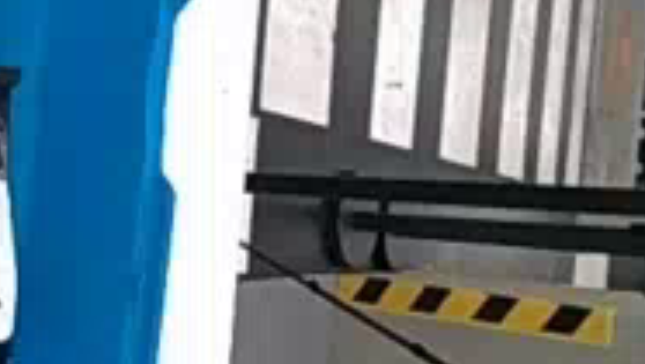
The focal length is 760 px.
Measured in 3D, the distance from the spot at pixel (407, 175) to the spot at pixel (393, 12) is 0.63 m.
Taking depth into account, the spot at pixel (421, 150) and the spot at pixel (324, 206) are 0.84 m apart.
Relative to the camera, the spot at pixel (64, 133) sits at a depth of 0.34 m.
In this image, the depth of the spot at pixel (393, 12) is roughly 2.78 m.
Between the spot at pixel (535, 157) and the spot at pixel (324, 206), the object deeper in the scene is the spot at pixel (535, 157).
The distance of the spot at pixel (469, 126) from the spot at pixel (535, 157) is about 1.40 m.
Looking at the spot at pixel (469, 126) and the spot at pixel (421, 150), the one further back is the spot at pixel (469, 126).
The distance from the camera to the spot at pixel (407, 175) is 3.02 m.
